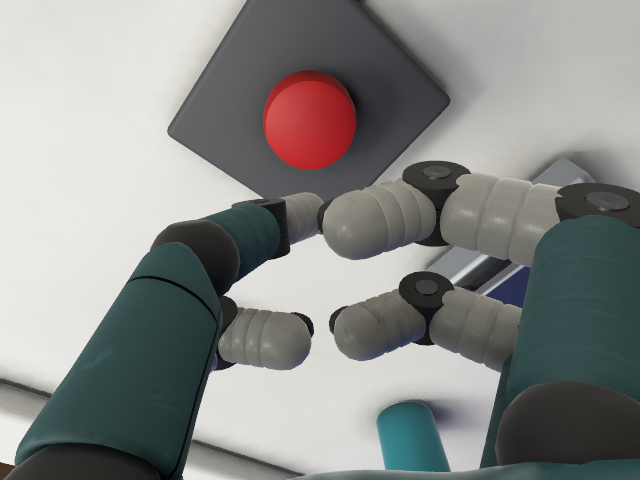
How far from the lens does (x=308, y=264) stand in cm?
30.6

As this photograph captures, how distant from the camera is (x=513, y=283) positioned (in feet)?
0.810

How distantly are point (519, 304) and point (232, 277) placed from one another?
0.770 feet

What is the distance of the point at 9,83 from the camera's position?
21.7 cm

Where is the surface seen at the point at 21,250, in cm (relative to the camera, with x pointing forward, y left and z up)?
(28.0, 21.7, -0.8)

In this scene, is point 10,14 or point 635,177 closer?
point 10,14

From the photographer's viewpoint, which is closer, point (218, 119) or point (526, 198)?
point (526, 198)

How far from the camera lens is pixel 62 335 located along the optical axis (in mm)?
331

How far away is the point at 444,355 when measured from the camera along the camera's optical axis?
0.382 meters

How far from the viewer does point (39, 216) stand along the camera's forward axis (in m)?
0.266

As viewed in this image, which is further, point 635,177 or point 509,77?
point 635,177

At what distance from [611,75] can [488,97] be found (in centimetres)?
7.6

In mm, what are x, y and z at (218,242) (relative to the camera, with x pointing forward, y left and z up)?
(80, 21, -1)

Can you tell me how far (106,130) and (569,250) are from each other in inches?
9.95

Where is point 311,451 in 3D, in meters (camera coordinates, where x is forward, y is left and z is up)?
(0.470, 0.010, -0.258)

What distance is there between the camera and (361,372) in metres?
0.388

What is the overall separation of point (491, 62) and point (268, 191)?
15.5 centimetres

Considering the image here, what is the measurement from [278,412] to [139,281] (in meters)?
0.396

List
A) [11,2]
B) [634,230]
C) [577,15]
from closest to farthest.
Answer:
[634,230]
[11,2]
[577,15]

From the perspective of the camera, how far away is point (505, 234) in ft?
0.265

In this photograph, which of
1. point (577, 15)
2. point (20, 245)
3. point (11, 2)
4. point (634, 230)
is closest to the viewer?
point (634, 230)

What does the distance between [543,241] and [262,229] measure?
6.3cm

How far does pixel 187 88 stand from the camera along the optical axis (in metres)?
0.225
